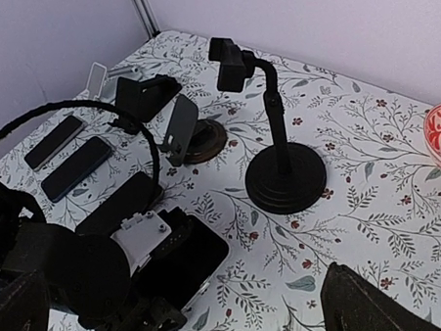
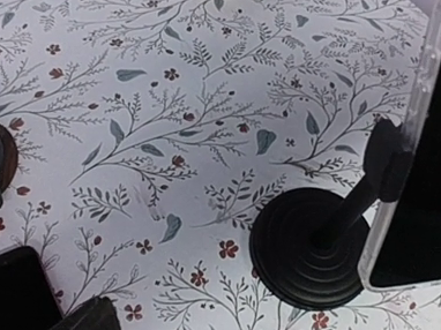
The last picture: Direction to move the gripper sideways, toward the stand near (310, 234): right.
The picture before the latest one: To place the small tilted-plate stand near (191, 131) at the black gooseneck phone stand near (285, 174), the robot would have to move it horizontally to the right in the image.
